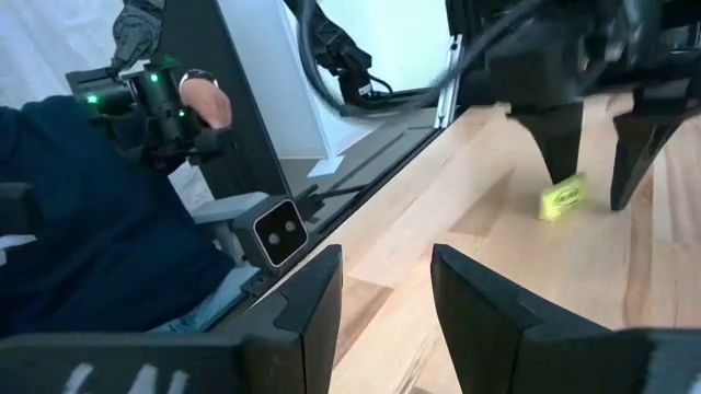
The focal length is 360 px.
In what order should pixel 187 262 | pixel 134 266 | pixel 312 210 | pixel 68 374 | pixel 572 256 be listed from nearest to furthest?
pixel 68 374 < pixel 572 256 < pixel 312 210 < pixel 134 266 < pixel 187 262

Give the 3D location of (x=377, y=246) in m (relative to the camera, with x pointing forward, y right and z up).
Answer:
(0.283, 0.016, -0.039)

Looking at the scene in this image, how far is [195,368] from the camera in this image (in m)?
0.036

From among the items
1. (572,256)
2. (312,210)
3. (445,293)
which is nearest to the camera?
(445,293)

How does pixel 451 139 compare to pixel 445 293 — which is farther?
pixel 451 139

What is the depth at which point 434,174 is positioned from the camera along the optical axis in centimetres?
37.4

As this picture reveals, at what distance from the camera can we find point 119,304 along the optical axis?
62.5cm

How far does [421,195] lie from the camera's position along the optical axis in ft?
1.117

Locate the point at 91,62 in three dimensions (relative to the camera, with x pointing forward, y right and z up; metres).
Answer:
(1.796, -1.364, 0.691)

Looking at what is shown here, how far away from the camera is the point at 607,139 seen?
0.340 m

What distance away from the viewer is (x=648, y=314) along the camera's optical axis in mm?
170

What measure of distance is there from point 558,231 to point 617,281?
5.5 cm

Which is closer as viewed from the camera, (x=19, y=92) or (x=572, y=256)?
(x=572, y=256)

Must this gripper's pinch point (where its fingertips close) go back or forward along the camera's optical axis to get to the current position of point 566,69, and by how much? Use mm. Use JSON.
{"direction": "forward", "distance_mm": 72}

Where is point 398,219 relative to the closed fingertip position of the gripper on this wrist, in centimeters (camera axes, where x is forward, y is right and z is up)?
(20.3, 2.6, -0.1)

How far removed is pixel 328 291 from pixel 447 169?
0.320 meters

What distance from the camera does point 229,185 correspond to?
212.7 cm

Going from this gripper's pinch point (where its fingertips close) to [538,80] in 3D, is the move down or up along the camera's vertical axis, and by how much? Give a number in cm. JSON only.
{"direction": "up", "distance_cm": 8.2}

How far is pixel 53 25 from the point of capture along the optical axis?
1.702m

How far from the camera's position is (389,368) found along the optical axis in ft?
0.597

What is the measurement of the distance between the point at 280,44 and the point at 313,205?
2.659 meters

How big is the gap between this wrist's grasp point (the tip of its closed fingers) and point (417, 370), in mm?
98

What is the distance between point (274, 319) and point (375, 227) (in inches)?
9.89

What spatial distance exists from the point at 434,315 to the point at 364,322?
0.139 feet

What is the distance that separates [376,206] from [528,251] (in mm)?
149

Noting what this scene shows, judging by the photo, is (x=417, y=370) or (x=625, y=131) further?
(x=625, y=131)

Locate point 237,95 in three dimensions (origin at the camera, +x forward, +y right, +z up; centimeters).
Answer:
(200.8, -68.2, 57.9)
